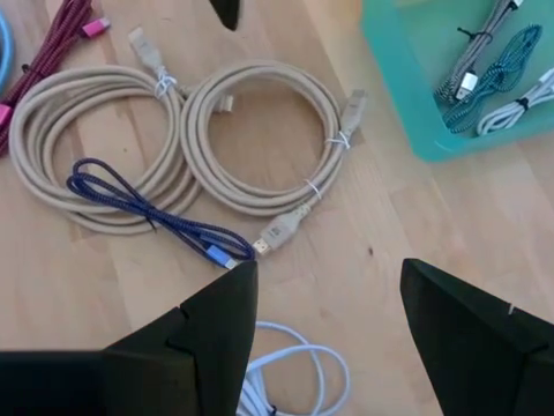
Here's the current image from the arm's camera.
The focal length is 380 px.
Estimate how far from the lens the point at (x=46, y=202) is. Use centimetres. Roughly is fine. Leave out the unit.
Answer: 31
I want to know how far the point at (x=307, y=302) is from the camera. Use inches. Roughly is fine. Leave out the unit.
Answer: 12
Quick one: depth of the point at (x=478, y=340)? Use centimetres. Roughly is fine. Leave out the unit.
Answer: 7
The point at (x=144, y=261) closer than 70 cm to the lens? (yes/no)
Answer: Yes.
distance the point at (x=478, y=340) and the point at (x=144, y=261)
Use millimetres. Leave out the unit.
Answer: 274
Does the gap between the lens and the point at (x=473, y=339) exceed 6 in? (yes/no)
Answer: No.
